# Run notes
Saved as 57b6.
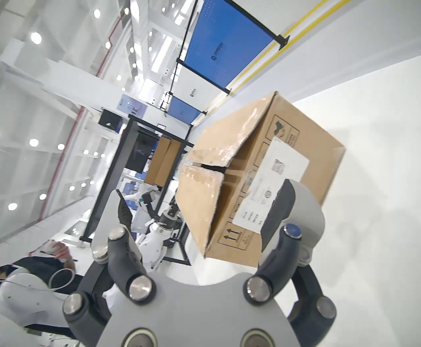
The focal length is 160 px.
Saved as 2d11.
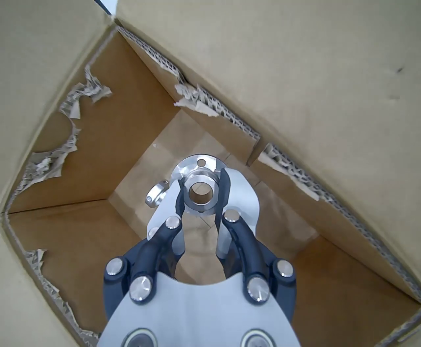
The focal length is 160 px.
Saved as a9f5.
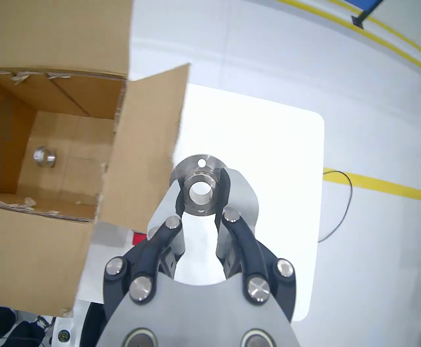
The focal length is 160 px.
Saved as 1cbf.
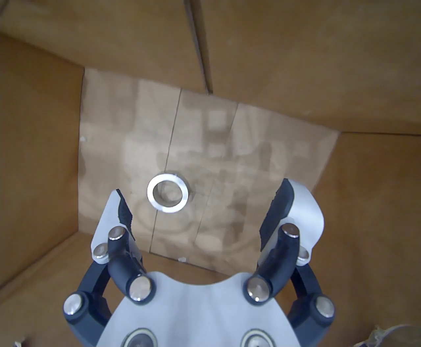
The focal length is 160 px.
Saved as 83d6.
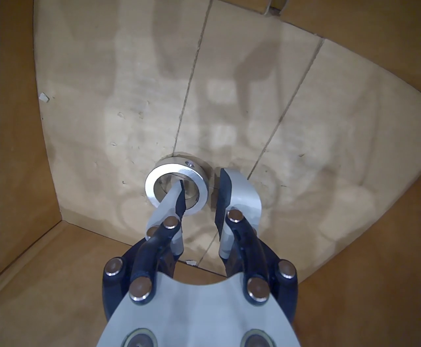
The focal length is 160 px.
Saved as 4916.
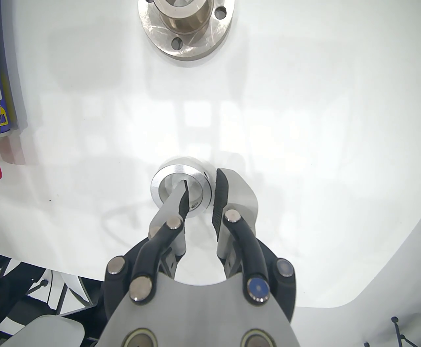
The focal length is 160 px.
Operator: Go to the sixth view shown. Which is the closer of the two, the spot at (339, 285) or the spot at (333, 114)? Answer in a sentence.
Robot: The spot at (333, 114) is closer to the camera.
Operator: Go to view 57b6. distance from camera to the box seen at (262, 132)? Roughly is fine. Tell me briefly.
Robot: Around 209mm.
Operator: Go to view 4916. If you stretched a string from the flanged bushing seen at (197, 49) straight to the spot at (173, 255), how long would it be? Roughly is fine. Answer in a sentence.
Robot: It comes to 120mm.
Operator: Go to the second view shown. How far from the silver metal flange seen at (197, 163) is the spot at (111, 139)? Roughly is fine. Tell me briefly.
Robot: Close to 132mm.
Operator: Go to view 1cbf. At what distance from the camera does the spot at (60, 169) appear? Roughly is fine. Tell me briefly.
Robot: Approximately 181mm.
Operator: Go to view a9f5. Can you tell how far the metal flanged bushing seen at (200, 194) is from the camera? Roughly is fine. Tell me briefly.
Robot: 130mm or so.
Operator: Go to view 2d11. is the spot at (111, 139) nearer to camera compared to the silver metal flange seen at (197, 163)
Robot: nope
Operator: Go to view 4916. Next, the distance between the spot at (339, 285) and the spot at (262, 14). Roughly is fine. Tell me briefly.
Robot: Estimated: 284mm.
